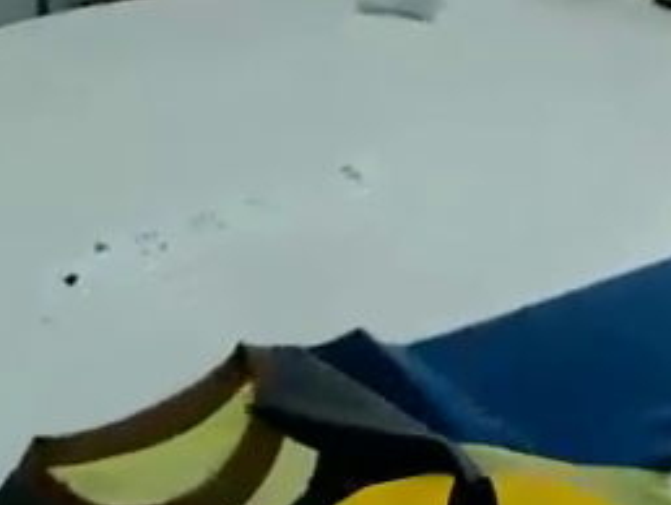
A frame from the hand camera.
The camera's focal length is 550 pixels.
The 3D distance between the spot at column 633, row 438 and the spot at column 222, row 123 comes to 40.2cm.
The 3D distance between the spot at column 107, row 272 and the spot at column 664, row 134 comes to 62.0cm.
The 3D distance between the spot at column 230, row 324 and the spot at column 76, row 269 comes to 11.1cm.
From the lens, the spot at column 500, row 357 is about 29.4cm away.
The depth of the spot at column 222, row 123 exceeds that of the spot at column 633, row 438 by 22.8cm.
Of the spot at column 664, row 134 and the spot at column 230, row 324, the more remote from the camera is the spot at column 664, row 134.
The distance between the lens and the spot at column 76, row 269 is 32.3cm.
